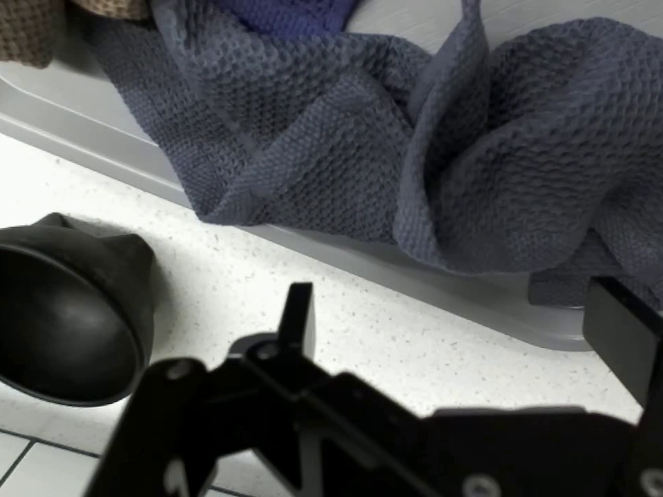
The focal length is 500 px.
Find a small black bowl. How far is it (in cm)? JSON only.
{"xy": [39, 318], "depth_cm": 32.6}
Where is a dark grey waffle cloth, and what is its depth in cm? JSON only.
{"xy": [296, 145], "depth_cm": 21.2}
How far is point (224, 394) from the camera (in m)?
0.104
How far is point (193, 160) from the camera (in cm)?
26.5
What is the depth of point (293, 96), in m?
0.213
